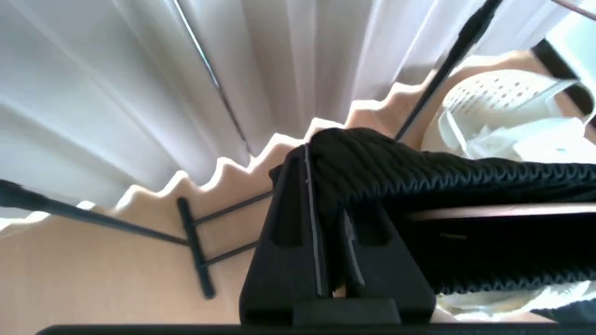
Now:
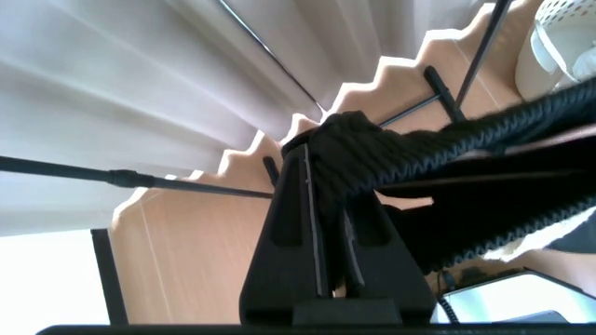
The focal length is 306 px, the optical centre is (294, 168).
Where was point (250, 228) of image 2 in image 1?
[149, 281]
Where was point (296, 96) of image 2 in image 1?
[229, 137]
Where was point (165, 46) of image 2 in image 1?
[96, 49]
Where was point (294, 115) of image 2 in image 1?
[220, 159]
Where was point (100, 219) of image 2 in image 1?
out of view
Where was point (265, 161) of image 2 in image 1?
[179, 202]
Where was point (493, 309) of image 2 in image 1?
out of view
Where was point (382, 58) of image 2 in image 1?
[315, 119]
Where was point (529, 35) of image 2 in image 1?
[436, 117]
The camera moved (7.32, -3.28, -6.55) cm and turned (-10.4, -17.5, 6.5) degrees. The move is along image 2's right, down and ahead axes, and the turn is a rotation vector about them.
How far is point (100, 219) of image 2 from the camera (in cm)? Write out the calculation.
Match in image 1: out of view, so can't triangulate
Estimated depth ≈ 159.1 cm
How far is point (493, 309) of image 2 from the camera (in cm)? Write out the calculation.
Match in image 1: out of view, so can't triangulate
Estimated depth ≈ 82.1 cm
